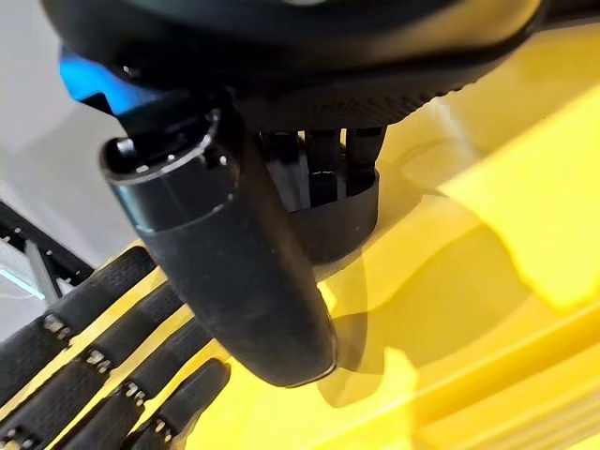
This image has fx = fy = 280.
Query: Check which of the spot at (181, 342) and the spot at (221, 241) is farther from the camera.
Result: The spot at (181, 342).
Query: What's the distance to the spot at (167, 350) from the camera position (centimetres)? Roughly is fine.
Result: 14 centimetres.
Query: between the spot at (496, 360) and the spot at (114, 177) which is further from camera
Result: The spot at (496, 360).
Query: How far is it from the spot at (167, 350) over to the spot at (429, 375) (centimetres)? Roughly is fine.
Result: 12 centimetres.
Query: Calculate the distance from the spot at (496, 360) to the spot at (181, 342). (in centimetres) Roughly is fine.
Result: 14 centimetres.
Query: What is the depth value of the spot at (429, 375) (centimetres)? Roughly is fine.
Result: 10 centimetres.
